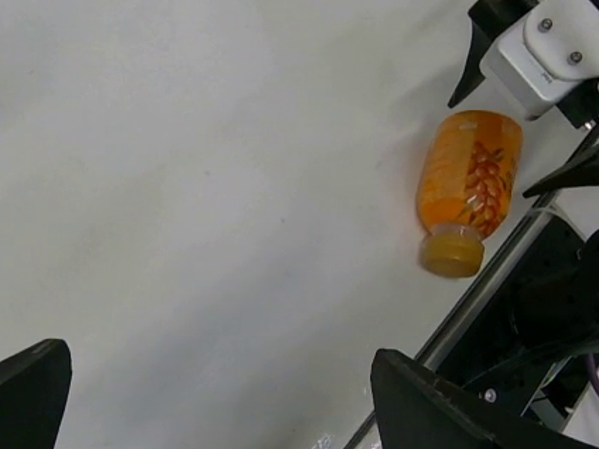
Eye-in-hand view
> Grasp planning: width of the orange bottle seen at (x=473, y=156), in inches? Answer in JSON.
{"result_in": 2.4}
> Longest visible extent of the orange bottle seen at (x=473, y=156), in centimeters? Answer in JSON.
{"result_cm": 12.1}
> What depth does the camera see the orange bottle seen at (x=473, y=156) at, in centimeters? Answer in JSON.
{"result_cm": 39.0}
